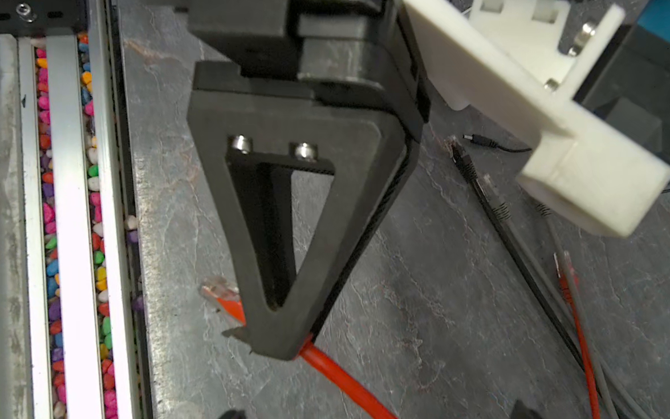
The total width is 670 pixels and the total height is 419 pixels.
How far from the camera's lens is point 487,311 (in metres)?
0.32

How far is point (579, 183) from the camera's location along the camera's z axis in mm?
94

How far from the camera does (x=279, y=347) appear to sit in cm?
12.9

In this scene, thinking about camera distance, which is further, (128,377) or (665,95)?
(128,377)

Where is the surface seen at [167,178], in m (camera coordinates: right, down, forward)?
(-0.129, -0.022, 0.319)

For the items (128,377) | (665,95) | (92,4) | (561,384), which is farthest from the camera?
(92,4)

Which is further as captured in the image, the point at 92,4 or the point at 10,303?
the point at 92,4

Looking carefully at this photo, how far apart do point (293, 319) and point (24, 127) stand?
12.05 inches

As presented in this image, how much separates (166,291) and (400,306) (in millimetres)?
178

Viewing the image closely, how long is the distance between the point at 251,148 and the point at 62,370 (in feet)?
0.85

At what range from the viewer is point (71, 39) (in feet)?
1.12

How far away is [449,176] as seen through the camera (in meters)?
0.34

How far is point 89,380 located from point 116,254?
8.2 centimetres

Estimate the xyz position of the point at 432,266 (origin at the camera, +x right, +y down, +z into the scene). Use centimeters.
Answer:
(8.5, 4.6, 32.2)

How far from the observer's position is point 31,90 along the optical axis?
0.33 metres

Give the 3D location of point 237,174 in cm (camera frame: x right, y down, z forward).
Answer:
(-3.1, -1.0, 13.0)

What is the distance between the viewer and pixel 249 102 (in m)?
0.12

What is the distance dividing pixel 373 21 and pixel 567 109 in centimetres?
5.4

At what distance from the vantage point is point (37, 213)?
0.31 m

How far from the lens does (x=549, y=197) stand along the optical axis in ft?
0.34

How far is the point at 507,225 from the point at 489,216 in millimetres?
20

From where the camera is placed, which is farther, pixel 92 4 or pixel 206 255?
pixel 92 4

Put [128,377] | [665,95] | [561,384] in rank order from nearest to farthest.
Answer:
[665,95] < [128,377] < [561,384]
